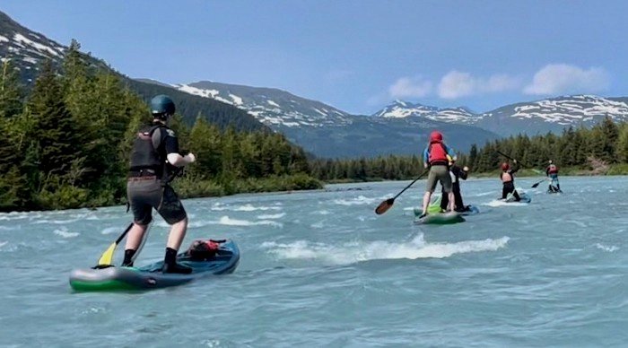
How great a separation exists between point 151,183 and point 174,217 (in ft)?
1.83

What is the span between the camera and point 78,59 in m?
74.6

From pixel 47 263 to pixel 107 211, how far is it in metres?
22.7

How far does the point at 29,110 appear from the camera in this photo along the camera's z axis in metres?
46.5

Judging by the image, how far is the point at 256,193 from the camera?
77.5m

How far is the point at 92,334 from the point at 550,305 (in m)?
4.42

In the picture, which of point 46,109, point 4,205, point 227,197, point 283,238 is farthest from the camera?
point 227,197

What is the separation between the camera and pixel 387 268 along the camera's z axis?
926 cm

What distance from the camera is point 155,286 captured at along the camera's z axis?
8289 millimetres

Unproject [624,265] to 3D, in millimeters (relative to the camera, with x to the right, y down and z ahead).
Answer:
(4110, 1216, 8703)

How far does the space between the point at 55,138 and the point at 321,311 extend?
4288 centimetres

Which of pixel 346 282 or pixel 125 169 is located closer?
pixel 346 282

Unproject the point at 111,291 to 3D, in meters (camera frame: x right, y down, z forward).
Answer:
(-2.49, 1.45, 8.12)

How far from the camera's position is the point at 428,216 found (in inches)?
663

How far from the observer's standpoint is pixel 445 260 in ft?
32.5

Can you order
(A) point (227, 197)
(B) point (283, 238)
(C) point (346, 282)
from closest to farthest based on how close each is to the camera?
(C) point (346, 282)
(B) point (283, 238)
(A) point (227, 197)

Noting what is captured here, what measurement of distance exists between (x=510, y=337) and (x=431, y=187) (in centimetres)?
1194

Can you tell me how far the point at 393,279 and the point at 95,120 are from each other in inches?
2066

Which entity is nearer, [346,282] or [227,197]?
[346,282]

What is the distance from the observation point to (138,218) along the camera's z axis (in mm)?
8719

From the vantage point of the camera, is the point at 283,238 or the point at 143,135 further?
the point at 283,238

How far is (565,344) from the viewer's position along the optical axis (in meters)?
5.10

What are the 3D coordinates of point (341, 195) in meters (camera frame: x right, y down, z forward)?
(2.20, 1.69, 52.91)
